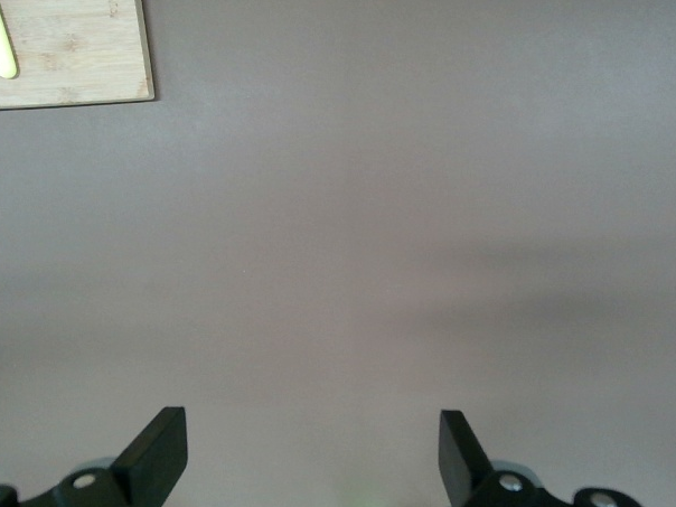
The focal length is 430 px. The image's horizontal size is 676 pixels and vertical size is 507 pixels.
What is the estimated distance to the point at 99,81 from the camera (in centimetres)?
51.5

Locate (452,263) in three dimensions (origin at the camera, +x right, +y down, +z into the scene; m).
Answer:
(0.151, 0.013, 0.566)

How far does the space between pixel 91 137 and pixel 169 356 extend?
0.999ft

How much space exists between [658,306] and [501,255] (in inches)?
9.07

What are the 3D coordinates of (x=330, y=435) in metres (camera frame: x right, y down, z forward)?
(-0.010, 0.268, 0.629)

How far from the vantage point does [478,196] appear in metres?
0.55

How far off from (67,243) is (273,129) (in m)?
0.31

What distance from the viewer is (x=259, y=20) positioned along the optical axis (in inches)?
19.97

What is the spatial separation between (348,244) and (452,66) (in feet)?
0.82

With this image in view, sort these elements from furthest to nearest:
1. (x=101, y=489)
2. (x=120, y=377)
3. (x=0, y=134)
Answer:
(x=120, y=377)
(x=0, y=134)
(x=101, y=489)

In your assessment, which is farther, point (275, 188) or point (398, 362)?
point (398, 362)

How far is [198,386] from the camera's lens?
2.021 ft

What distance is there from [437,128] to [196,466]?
0.59 metres

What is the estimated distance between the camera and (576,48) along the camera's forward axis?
1.654 feet

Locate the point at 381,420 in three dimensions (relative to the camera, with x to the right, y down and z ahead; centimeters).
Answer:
(6.3, 24.2, 62.2)

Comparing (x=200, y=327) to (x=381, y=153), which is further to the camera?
(x=200, y=327)

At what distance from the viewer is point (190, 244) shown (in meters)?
0.57

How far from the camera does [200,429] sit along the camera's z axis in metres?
0.63

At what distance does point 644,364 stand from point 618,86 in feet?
1.24

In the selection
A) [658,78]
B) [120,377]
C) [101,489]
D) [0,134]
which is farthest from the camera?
[120,377]

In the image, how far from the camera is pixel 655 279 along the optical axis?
564 millimetres

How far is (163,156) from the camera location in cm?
54.5

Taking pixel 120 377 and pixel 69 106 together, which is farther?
pixel 120 377
